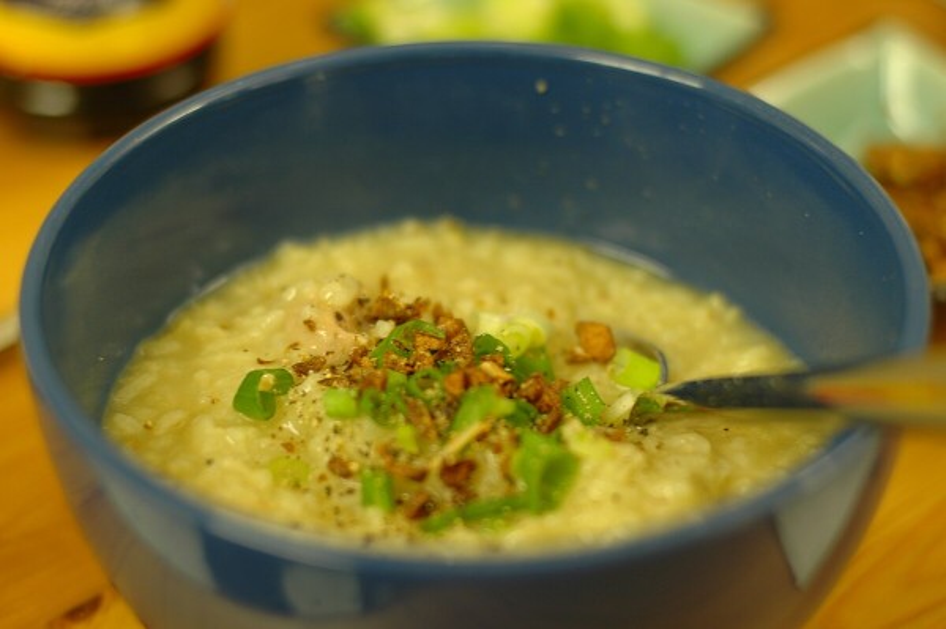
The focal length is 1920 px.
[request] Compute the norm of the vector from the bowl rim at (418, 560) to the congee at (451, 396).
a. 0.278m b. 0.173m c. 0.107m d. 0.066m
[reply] d.
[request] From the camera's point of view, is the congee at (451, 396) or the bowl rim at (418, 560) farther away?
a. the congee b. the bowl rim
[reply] a.
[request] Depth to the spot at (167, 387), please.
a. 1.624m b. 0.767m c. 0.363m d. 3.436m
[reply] c.
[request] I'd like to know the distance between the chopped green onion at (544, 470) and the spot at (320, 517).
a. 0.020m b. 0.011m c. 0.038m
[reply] c.
